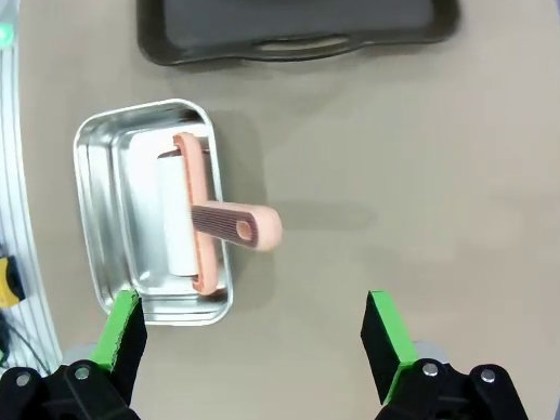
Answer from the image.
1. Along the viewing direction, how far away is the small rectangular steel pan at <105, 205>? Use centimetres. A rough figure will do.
35 cm.
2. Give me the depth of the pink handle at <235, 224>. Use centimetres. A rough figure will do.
23 cm.
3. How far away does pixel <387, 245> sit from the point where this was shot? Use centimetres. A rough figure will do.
34 cm.
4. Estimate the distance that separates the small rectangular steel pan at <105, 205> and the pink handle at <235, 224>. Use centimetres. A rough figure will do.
18 cm.
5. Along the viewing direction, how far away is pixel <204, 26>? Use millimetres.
331 mm.
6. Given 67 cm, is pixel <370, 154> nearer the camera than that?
Yes.
